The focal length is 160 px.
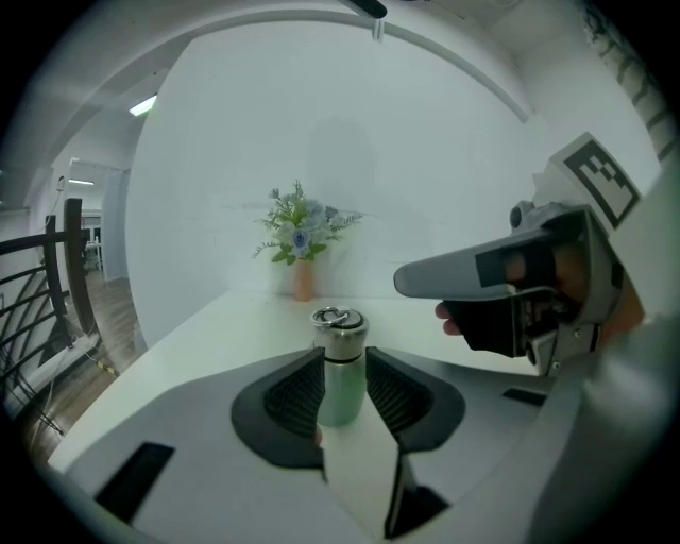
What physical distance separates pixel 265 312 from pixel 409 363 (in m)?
0.39

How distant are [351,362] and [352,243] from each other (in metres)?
0.42

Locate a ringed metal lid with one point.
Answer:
(338, 322)

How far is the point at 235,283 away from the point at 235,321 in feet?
0.68

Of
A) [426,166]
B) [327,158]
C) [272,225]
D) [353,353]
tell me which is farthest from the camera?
[426,166]

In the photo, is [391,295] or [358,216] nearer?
[358,216]

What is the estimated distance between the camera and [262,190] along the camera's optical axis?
0.44m

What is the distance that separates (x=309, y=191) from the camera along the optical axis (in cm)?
46.0

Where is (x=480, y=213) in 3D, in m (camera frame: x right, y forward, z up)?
(0.630, 0.572, 0.264)

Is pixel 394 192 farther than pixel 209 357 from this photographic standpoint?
Yes

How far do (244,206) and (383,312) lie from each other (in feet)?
1.78

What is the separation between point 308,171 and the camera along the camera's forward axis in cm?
44.5

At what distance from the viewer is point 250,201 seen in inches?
17.17

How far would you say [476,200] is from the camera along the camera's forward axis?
55.6 centimetres

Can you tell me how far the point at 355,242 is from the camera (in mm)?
516

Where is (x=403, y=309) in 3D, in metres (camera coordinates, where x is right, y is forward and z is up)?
(0.203, 0.508, -0.129)

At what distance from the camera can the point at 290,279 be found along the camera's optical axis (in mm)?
503

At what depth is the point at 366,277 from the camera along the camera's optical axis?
54.7 centimetres
